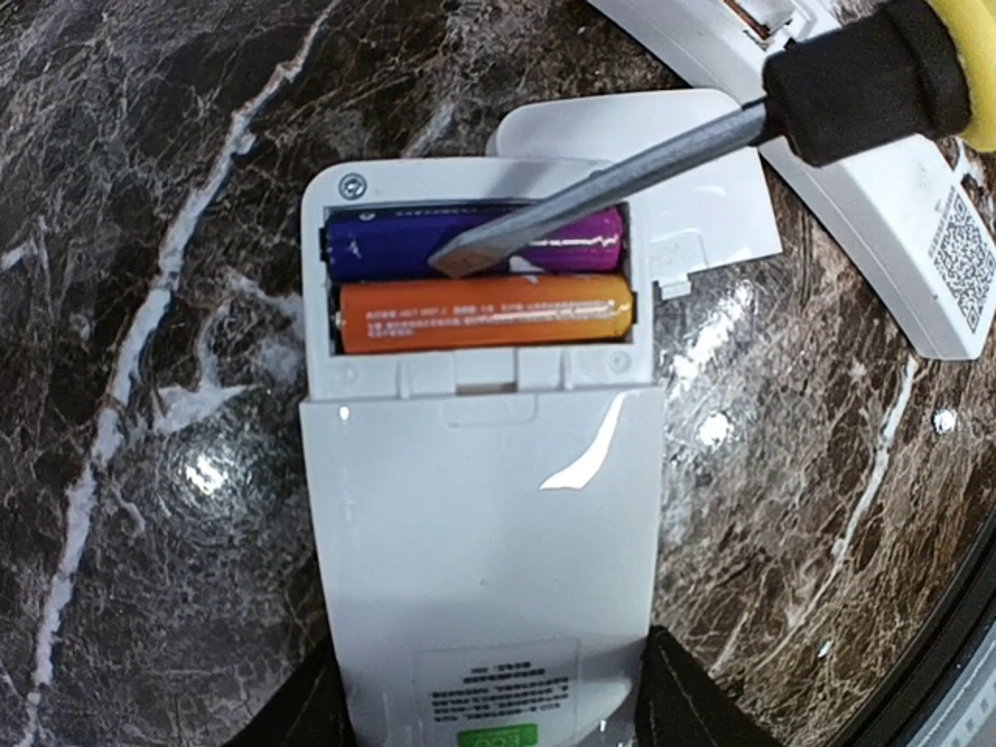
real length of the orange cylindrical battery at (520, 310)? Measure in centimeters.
approximately 4.3 centimeters

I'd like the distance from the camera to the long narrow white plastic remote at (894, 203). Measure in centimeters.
approximately 8.7 centimeters

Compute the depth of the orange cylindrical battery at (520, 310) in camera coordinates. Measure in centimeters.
approximately 7.5 centimeters

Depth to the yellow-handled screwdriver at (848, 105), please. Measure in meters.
approximately 0.035 meters

